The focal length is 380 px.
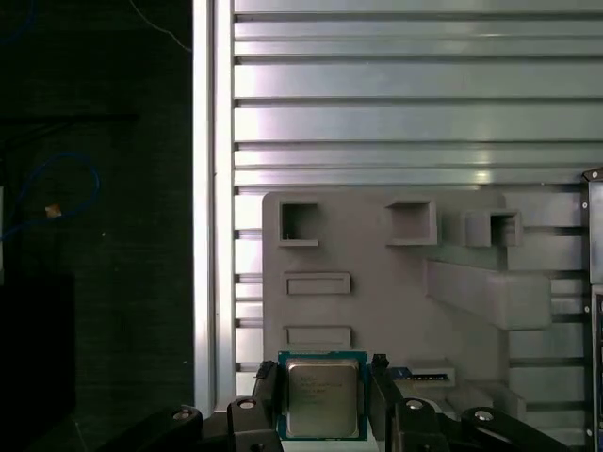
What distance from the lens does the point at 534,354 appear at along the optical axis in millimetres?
338

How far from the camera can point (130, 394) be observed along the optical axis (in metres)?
1.18

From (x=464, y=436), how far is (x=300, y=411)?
0.07 m

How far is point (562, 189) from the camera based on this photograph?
34.1cm

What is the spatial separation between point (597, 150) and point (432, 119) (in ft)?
0.51

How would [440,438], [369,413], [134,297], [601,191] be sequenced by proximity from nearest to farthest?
[440,438], [369,413], [601,191], [134,297]

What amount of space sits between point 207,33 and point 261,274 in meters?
0.23

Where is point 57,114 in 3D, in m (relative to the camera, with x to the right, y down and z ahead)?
(-0.788, -0.380, 1.202)

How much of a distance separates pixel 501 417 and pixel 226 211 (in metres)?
0.27

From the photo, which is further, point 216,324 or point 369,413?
point 216,324

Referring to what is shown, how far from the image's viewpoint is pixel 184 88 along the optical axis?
1.19 metres

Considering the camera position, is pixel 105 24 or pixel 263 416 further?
pixel 105 24

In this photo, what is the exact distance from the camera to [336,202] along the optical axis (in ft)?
1.09

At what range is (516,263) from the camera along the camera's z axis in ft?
1.11

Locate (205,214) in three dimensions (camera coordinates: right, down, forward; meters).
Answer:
(-0.085, -0.015, 0.338)

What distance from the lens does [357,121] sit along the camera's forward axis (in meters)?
0.34

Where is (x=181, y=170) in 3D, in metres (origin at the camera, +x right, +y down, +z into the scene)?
(-0.378, -0.192, 1.188)

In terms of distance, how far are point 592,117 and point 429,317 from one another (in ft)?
0.79

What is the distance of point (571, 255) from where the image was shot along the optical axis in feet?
1.11

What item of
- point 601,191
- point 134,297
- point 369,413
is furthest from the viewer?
point 134,297

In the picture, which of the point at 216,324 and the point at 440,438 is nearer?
the point at 440,438

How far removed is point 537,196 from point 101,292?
1222 millimetres

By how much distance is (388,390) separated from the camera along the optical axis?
12.9cm
